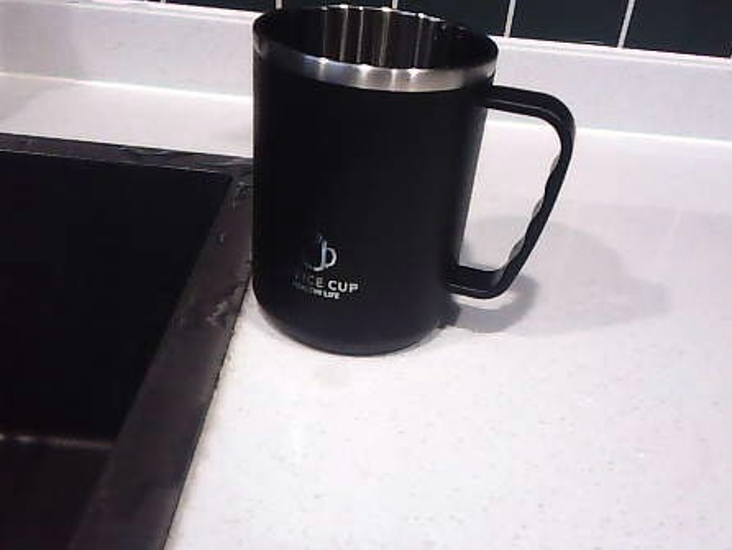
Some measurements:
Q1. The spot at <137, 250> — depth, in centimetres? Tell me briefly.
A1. The camera sees the spot at <137, 250> at a depth of 42.8 cm.

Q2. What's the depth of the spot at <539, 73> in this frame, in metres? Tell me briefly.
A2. The range from the camera to the spot at <539, 73> is 0.512 m.

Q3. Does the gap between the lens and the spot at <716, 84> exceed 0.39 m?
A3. Yes.

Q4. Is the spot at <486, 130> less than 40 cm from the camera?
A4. No.

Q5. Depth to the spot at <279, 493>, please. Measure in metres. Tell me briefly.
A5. In this image, the depth of the spot at <279, 493> is roughly 0.224 m.

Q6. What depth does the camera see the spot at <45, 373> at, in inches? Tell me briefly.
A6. From where the picture was taken, the spot at <45, 373> is about 18.6 in away.

